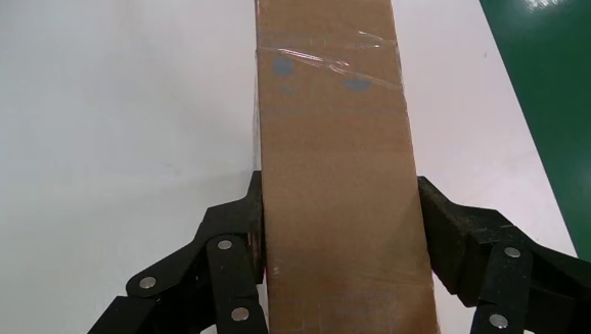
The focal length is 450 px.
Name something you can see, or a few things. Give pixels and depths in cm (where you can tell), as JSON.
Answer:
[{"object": "table", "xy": [59, 85], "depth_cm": 38.3}, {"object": "box", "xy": [331, 85]}]

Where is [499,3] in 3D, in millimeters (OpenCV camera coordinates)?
(613, -491, 1324)

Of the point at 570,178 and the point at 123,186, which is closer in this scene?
the point at 123,186

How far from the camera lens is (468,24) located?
1.486ft

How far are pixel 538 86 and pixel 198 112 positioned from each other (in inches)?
46.43

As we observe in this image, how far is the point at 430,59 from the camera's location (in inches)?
17.15

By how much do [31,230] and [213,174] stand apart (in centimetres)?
14.4

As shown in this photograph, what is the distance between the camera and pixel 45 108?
376mm

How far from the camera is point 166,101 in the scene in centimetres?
38.9

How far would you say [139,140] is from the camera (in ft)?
1.232

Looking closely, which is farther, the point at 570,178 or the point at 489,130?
the point at 570,178

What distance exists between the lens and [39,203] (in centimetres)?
35.3

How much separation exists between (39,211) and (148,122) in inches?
4.30

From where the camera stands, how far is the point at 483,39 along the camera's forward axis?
1.475 feet

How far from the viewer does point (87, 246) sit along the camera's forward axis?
0.347 meters

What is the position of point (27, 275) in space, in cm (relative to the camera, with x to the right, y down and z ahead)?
(-20.1, 8.1, 33.7)

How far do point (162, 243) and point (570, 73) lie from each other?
133.4cm

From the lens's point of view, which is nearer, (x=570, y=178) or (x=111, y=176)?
(x=111, y=176)
